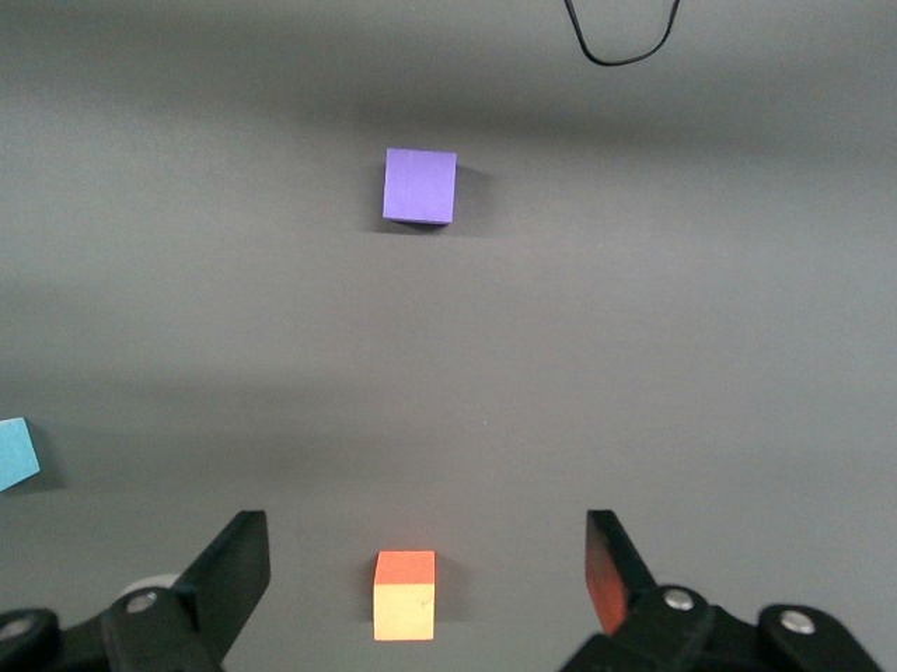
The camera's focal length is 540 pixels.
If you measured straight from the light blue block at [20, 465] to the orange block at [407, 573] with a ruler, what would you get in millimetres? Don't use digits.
four hundred four millimetres
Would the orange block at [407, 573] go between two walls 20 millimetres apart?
no
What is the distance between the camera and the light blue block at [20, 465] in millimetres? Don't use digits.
five hundred thirty-nine millimetres
